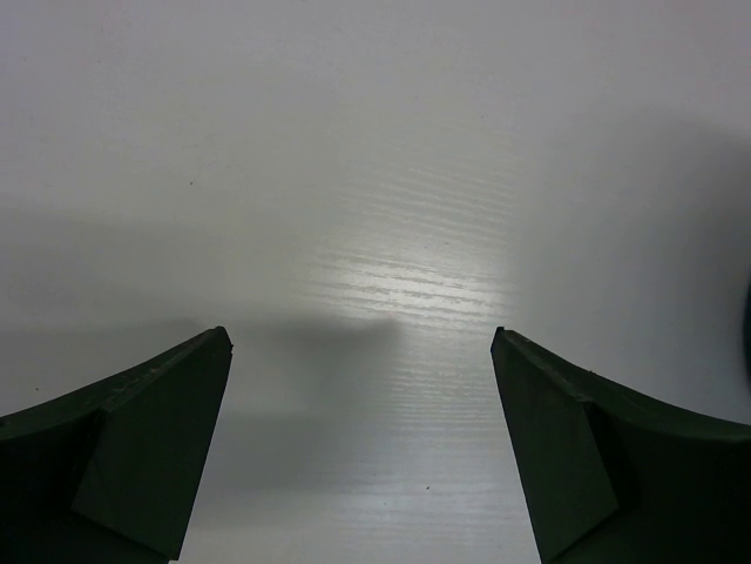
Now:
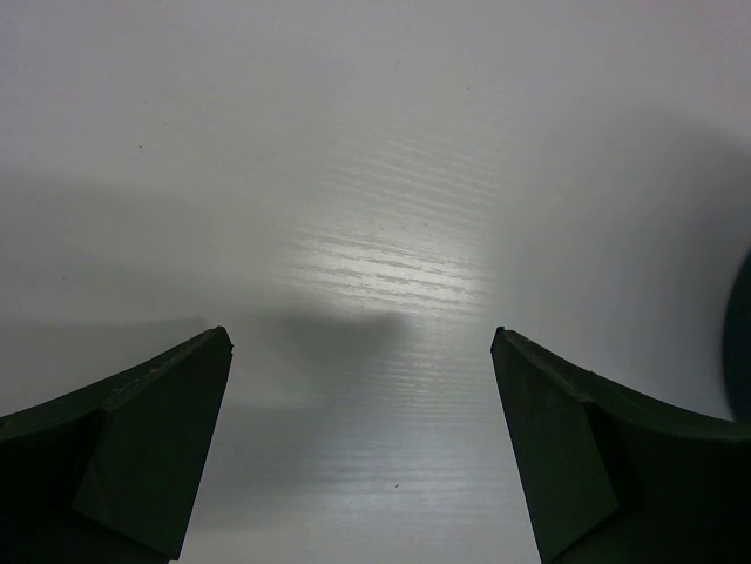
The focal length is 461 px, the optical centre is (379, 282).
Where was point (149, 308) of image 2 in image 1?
[201, 326]
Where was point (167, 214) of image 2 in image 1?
[214, 242]
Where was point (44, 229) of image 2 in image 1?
[111, 259]
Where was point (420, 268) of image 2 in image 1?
[443, 283]
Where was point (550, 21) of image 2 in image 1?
[558, 50]
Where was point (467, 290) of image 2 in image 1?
[488, 303]
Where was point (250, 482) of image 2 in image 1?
[292, 483]
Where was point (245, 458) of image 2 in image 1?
[287, 461]
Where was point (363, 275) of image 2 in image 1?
[390, 291]
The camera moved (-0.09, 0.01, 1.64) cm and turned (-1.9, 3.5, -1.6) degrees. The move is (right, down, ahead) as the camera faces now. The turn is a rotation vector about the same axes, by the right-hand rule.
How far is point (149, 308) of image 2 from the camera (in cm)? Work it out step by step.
Match in image 1: (201, 326)
Lens distortion: small
Corrected for the turn = (201, 326) rotated by (1.9, -3.5, 1.6) degrees = (167, 306)
Shift in x = 167 - 149 = 18 px
Pixels from centre = 167 - 379 = -212 px
Depth = (focal length * move right - pixels from centre * move ahead) / shift = (461 * (-0.09) - (-212) * 1.64) / 18 = (-41.49 - (-347.68)) / 18 = 306.19 / 18 = 17.0 cm
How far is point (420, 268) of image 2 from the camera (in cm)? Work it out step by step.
Match in image 1: (443, 283)
Lens distortion: small
Corrected for the turn = (443, 283) rotated by (1.9, -3.5, 1.6) degrees = (415, 269)
Shift in x = 415 - 420 = -5 px, too small to triangulate
Depth by eye ~ 19.1 cm
